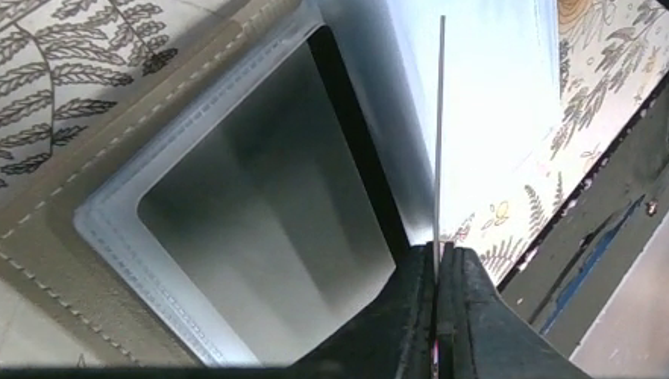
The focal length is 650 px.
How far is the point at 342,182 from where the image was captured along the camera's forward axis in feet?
0.52

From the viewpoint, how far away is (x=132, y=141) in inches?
4.79

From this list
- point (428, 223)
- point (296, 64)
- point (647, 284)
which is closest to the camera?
point (296, 64)

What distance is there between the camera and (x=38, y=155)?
11.7 centimetres

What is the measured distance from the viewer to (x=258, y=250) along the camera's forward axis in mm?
146

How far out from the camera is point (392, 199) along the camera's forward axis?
17.3cm

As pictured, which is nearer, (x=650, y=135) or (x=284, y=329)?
(x=284, y=329)

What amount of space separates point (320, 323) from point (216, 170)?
0.06 meters

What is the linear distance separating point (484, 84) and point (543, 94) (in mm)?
34

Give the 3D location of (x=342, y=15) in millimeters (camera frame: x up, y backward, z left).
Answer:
(37, -139, -2)

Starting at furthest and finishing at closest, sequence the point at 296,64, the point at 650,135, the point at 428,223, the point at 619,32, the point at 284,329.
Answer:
the point at 650,135
the point at 619,32
the point at 428,223
the point at 284,329
the point at 296,64

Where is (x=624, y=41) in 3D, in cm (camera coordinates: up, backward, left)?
(6.5, -26.7, -12.6)

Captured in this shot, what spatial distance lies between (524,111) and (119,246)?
0.417 feet

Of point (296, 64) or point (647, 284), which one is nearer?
point (296, 64)

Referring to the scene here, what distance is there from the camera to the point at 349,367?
79 millimetres

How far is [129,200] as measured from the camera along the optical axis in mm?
120

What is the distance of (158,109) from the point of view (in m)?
0.12

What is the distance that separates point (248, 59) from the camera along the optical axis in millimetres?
129

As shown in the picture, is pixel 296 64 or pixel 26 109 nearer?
pixel 26 109

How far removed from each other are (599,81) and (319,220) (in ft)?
0.55

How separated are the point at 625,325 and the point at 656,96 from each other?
0.19 meters

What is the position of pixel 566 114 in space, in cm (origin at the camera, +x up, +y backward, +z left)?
(3.0, -25.2, -9.4)

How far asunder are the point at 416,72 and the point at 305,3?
1.32 inches
